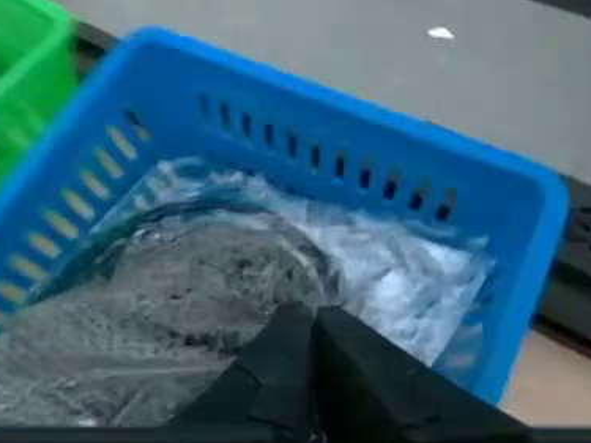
[request] In this picture, how far from the camera is the spot at pixel (300, 259)? Use mm. No need to be exact. Say it as you would aloud.
[reply] One hundred twenty-five millimetres.
[request] How far does the camera sit from the spot at pixel (207, 107)? Use mm. No need to be exact. Say it as you would aloud.
[reply] One hundred fifty millimetres.
[request] Checking: how far is the spot at pixel (237, 256) from my camera right now? Use mm. No need to be exact. Say it as you would aloud.
[reply] One hundred twenty-five millimetres.
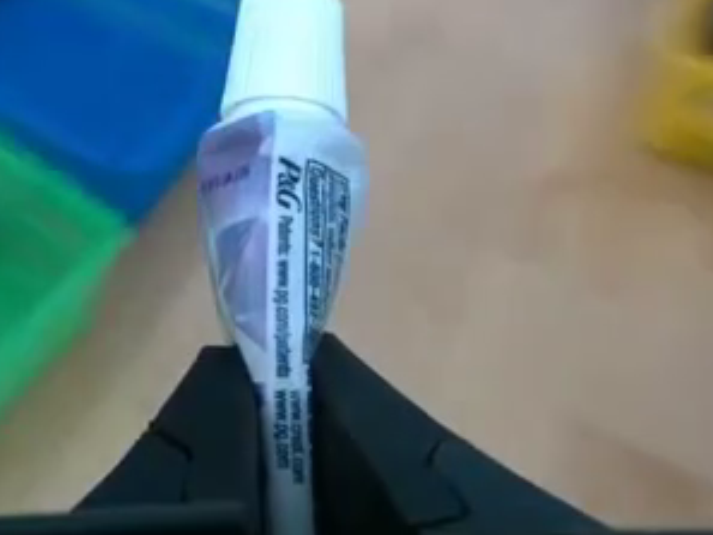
[request] In this picture, how far from the camera is the spot at pixel (536, 214)? Use mm. No need to be exact. Say it as you would aloud.
[reply] Three hundred thirty-four millimetres.
[request] How far does the camera sit from the spot at pixel (418, 87)? Use mm. No need to be exact. Say it as you would aloud.
[reply] Three hundred sixty-four millimetres.
[request] Checking: how far is the spot at pixel (709, 473) from my camera right now? Use mm. No need to be exact. Say it as you would aloud.
[reply] Two hundred eighty-six millimetres.
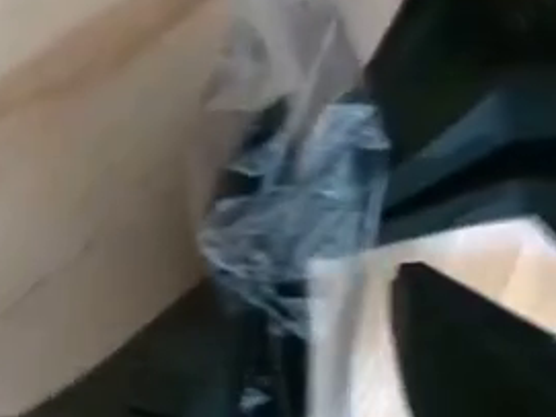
[request] In this picture, how far from the camera is the spot at pixel (48, 196)? Use mm. No need to be exact. Say it as you would aloud.
[reply] One hundred twelve millimetres.
[request] How far does the camera sit from the spot at pixel (335, 157)? Use mm. No need to be exact. Say it as you would aloud.
[reply] One hundred forty-two millimetres.
[request] Checking: how far is the spot at pixel (483, 150) from my camera right now? Use mm. No need to be exact. Say it as you would aloud.
[reply] One hundred forty-eight millimetres.
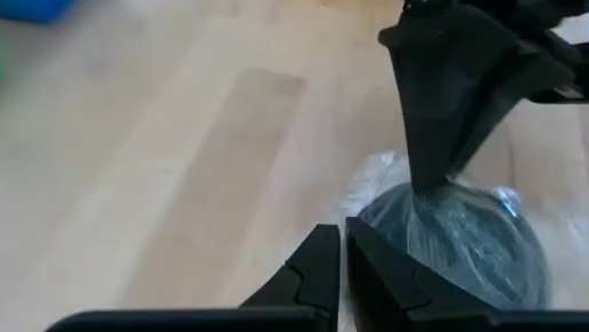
[request] In this picture, how far from the camera is the spot at pixel (550, 143)? Use mm. No need to be exact. Say it as you would aloud.
[reply] Two hundred thirty-five millimetres.
[request] How far does the camera sit from the spot at pixel (153, 123)? Use mm. No need to be exact. Say it as you would aloud.
[reply] Two hundred forty-four millimetres.
[request] Checking: how far is the spot at pixel (453, 43) from my camera right now? Use mm. No need to be exact. Say it as you would aloud.
[reply] One hundred thirty-nine millimetres.
